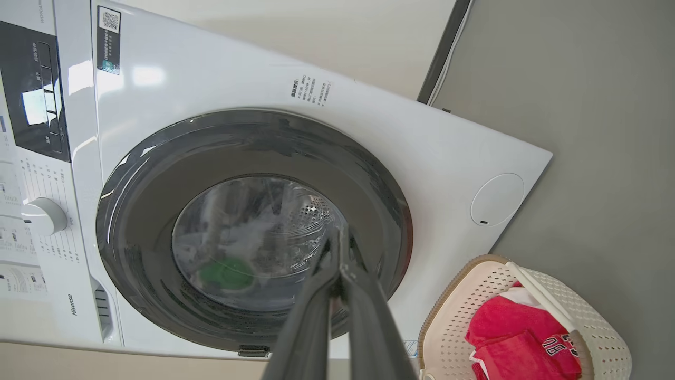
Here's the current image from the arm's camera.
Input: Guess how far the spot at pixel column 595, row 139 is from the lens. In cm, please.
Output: Roughly 45.3 centimetres
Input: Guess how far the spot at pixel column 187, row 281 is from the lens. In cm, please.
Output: Roughly 47.6 centimetres
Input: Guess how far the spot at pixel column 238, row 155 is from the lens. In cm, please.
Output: Roughly 36.0 centimetres
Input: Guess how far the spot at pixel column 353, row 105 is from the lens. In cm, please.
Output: Roughly 38.4 centimetres
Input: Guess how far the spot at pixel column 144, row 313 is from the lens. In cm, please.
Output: Roughly 46.6 centimetres
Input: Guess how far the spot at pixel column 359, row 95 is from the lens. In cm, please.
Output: Roughly 37.9 centimetres
